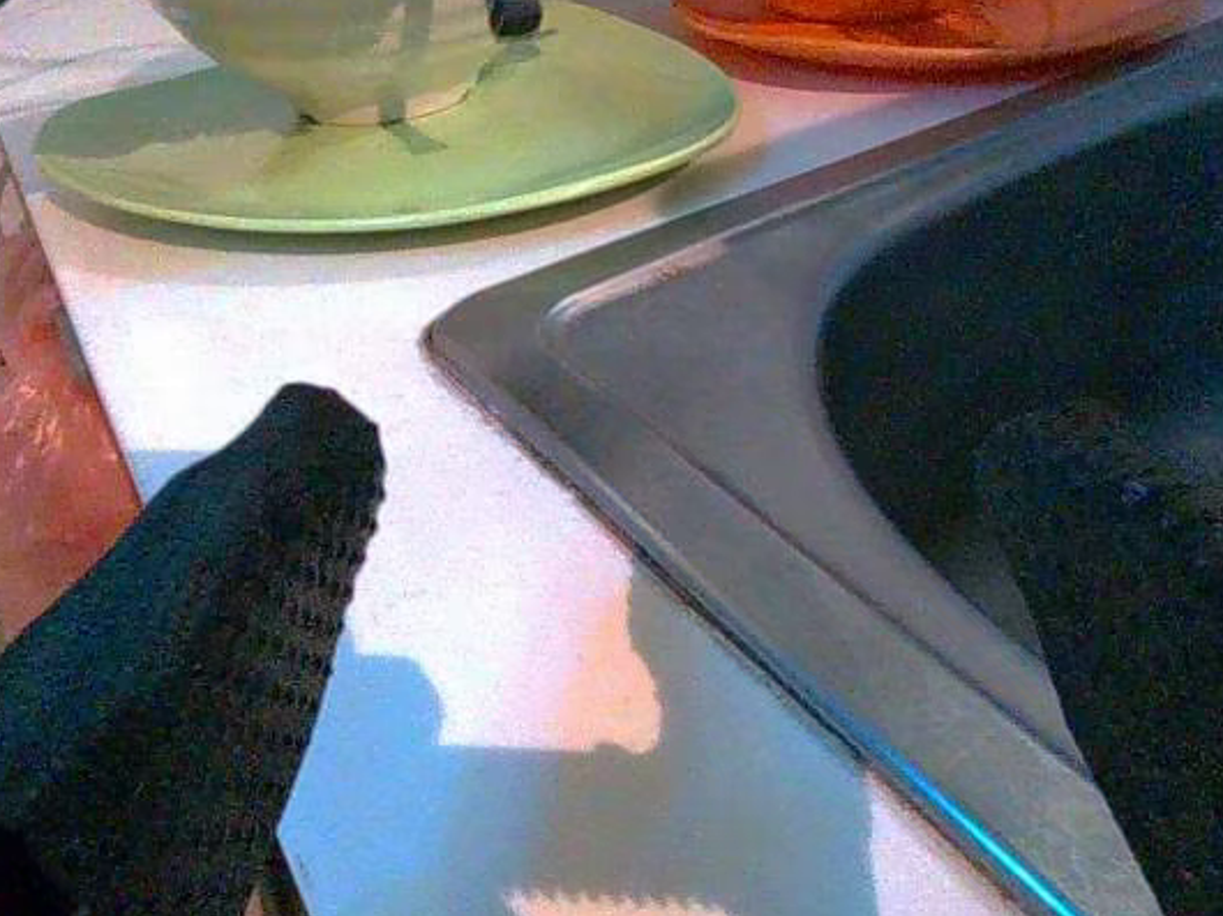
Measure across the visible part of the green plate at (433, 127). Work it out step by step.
Real size: about 21.3 cm
Endpoints: (81, 195), (720, 72)
Size in the image = sqrt((720 - 81)^2 + (195 - 72)^2) = 651 px
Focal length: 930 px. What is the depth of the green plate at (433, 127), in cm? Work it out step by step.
Distance = focal length * real size / size in the image = 930 * 21.3 / 651 = 30.4 cm
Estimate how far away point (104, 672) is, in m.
0.059
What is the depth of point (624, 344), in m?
0.212
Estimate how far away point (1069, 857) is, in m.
0.107
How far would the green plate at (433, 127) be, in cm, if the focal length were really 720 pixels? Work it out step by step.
Distance = focal length * real size / size in the image = 720 * 21.3 / 651 = 23.6 cm
